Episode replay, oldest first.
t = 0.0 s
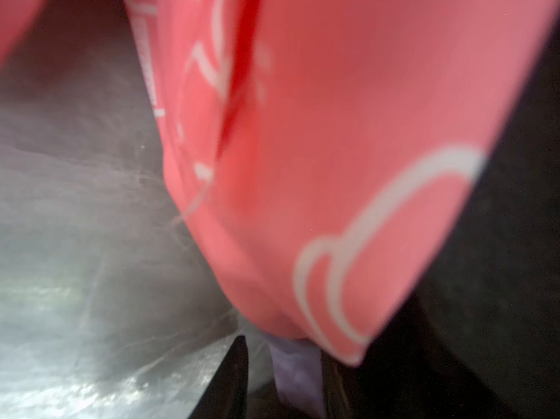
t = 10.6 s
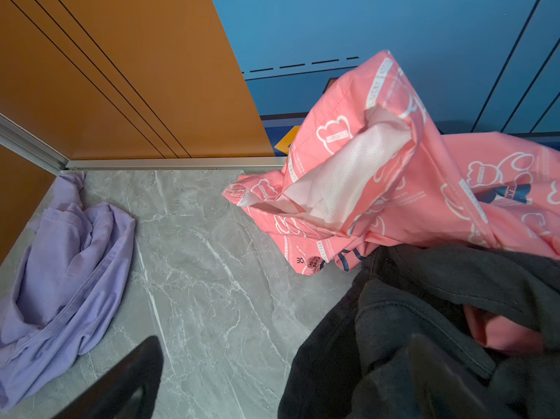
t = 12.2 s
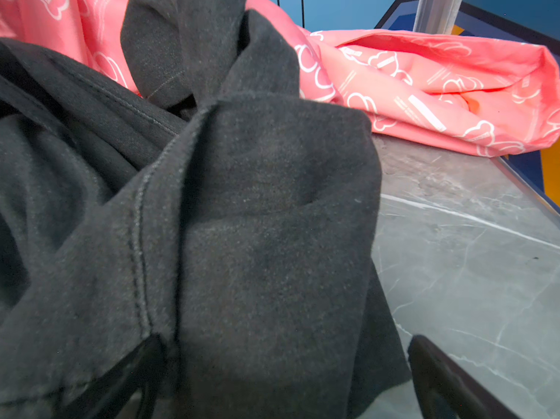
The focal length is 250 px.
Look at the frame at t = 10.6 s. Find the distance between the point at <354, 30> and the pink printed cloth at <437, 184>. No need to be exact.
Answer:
196 millimetres
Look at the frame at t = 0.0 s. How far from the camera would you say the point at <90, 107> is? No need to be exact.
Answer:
79 millimetres
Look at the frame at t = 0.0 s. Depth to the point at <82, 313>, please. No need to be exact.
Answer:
84 millimetres
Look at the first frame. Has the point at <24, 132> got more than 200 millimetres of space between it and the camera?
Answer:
nope
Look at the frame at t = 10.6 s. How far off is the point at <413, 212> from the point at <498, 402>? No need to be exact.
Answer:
172 millimetres
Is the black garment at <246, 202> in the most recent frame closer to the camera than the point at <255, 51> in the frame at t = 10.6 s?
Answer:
yep
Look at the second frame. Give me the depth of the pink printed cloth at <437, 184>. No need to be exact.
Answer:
191 millimetres
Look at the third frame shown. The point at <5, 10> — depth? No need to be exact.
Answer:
173 millimetres
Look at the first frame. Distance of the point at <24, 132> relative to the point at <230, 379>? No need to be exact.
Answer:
89 millimetres
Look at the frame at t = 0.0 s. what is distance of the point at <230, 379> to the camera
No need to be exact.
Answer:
72 millimetres
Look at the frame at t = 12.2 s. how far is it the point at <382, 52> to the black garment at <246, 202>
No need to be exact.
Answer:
259 millimetres
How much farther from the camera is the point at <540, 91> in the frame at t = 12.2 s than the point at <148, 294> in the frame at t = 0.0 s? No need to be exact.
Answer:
148 millimetres
